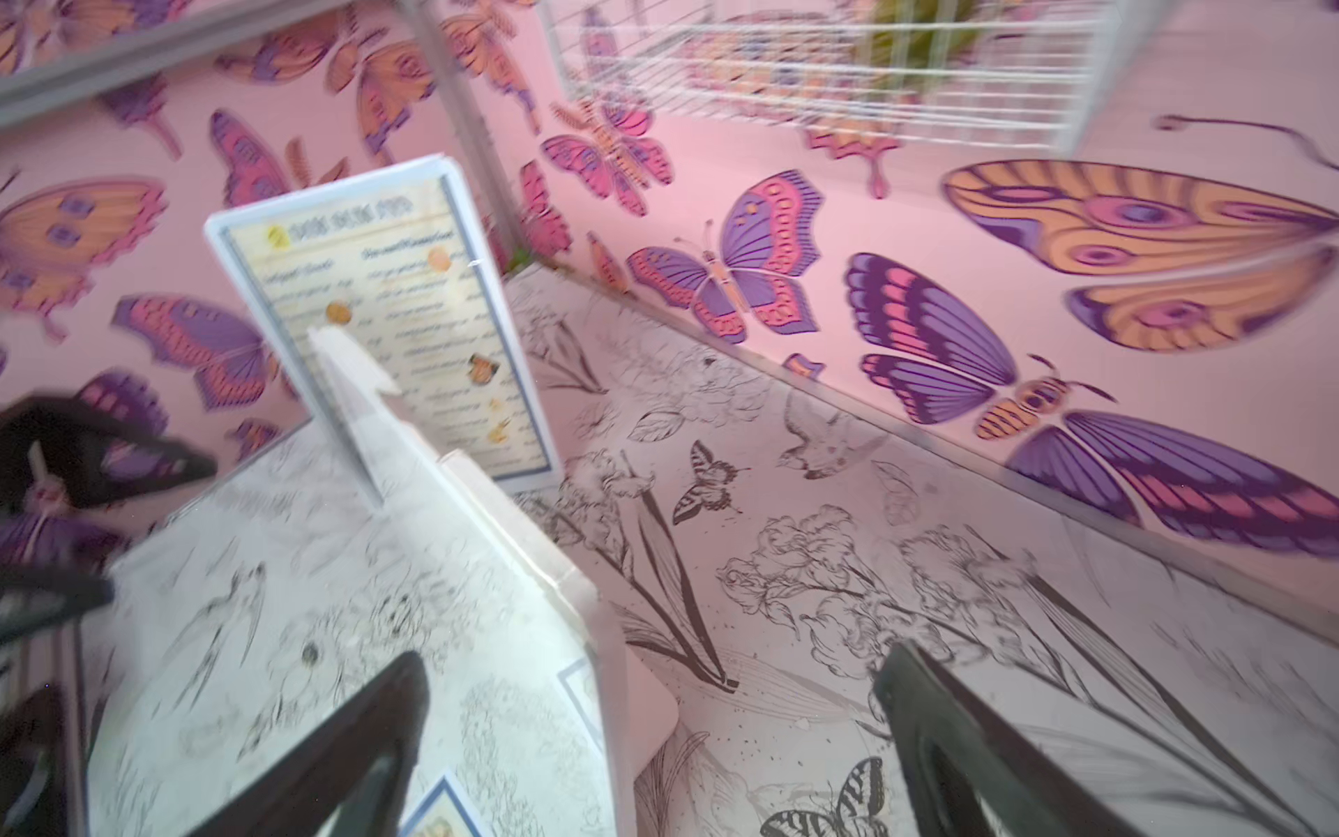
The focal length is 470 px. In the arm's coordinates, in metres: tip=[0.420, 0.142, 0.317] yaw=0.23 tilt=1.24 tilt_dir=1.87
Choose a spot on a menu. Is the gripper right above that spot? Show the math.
Menu: at (356, 254)
Where the gripper would land: (744, 831)
Error right in the image ≈ -0.283 m
Error up in the image ≈ 0.341 m
Image right, in the arm's axes = (cos(yaw), sin(yaw)) = (cos(0.23), sin(0.23)) = (0.974, 0.228)
Image up, in the arm's axes = (-sin(yaw), cos(yaw)) = (-0.228, 0.974)
Move = error right × image right + error up × image up = -0.283 × (0.974, 0.228) + 0.341 × (-0.228, 0.974) = (-0.353, 0.268) m
Target = tip + move = (0.420, 0.142) + (-0.353, 0.268) = (0.067, 0.410) m
Distance to move = √((-0.353)² + 0.268²) = 0.443 m
Lined up (within 0.02 m)? 0.443 ≥ 0.02, so no
